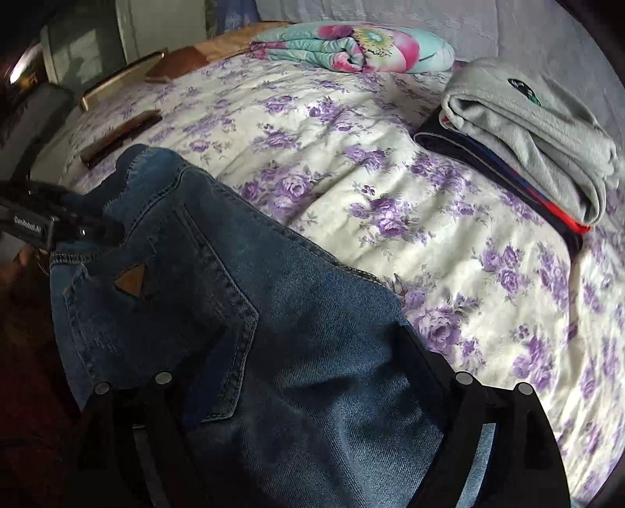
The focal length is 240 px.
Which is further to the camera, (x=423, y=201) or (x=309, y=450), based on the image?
(x=423, y=201)

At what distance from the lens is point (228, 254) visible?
0.403 ft

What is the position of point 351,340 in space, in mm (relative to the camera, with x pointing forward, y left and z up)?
(102, -16, -33)

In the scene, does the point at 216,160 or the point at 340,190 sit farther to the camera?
the point at 216,160

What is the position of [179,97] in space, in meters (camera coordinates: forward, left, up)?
(0.319, 0.256, 0.319)

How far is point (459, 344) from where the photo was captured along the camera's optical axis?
0.113 metres

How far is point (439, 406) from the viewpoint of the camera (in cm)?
6.4

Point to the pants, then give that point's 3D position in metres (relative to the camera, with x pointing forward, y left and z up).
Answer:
[241,319], at (0.108, 0.034, -0.026)

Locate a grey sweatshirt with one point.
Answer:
[539,129]

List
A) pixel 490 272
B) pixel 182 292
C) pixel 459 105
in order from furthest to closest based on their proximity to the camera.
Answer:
pixel 459 105, pixel 490 272, pixel 182 292

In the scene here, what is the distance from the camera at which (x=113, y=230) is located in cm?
12.8

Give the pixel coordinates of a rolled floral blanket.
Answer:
(352,47)

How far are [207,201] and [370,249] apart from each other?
10.8cm

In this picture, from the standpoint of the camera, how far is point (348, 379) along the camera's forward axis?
0.097 meters

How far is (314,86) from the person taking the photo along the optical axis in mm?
282

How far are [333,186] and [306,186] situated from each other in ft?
0.069

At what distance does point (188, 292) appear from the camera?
116 mm

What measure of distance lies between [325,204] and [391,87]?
1.117ft

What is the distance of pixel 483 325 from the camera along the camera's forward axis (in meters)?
0.117

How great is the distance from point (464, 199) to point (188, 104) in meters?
0.423
